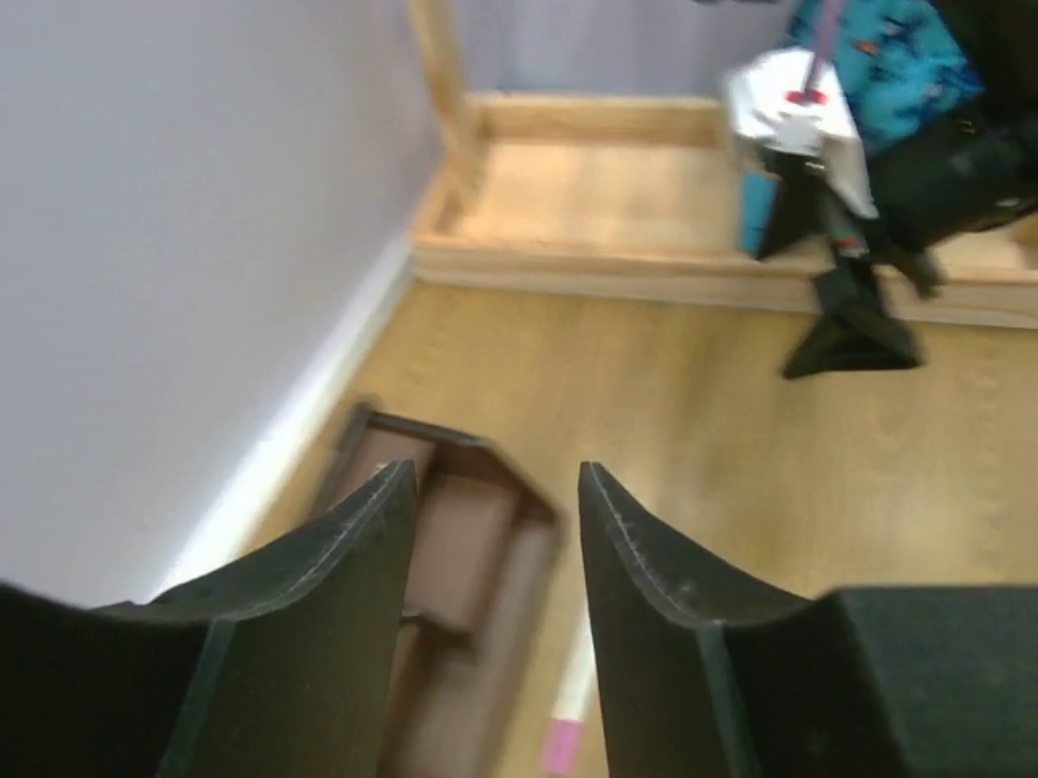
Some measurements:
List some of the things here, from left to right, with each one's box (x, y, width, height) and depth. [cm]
brown storage box: [313, 404, 248, 374]; 38.0 cm
wooden shelf: [412, 47, 626, 282]; 63.8 cm
white pink marker: [542, 609, 53, 167]; 40.6 cm

